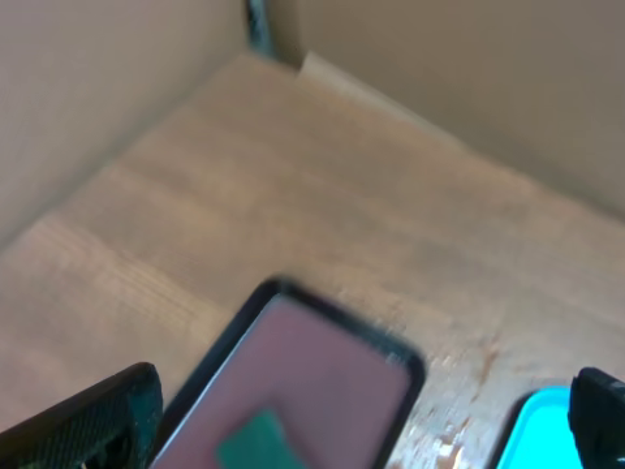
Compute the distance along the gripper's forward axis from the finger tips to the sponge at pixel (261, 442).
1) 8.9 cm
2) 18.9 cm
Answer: 2)
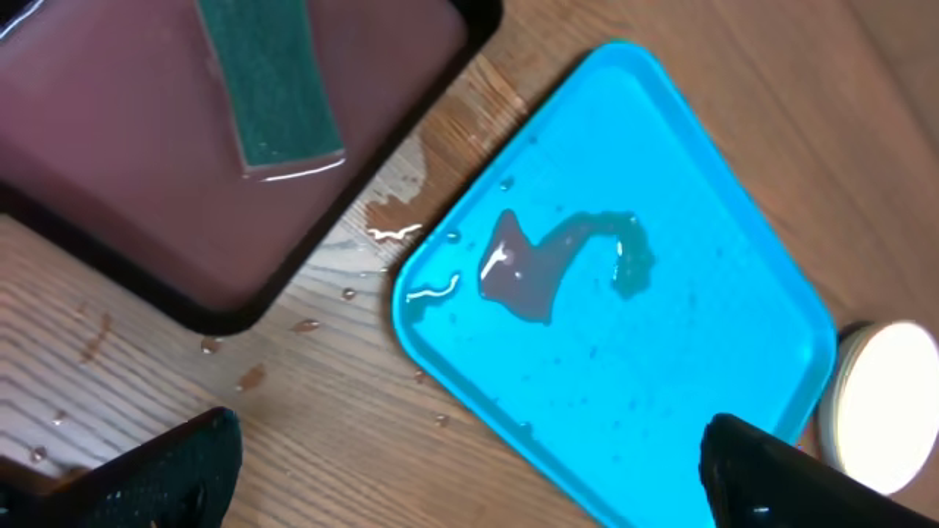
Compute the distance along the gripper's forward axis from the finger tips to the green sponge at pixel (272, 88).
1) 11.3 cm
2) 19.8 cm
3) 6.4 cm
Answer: 2)
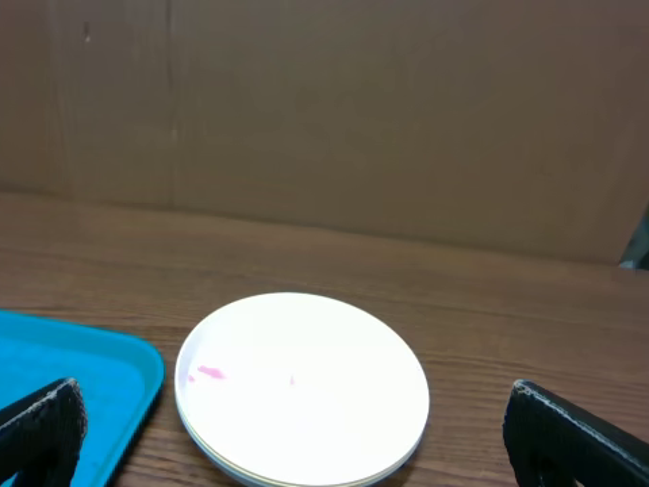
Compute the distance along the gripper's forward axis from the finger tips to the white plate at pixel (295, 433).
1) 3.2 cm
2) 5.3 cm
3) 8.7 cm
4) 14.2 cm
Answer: 4)
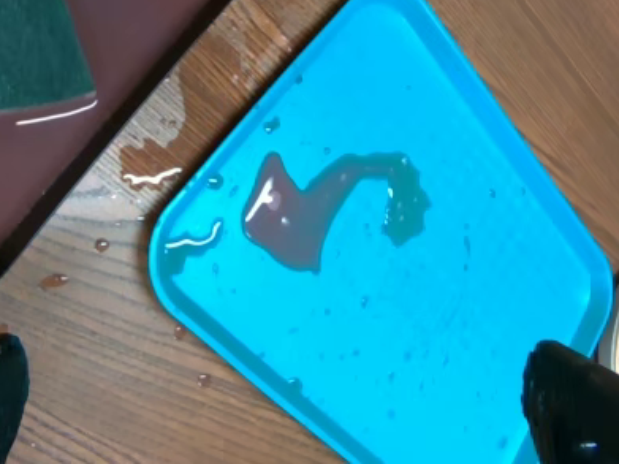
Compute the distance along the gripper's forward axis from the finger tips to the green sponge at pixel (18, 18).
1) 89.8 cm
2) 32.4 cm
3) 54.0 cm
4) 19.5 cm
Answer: 4)
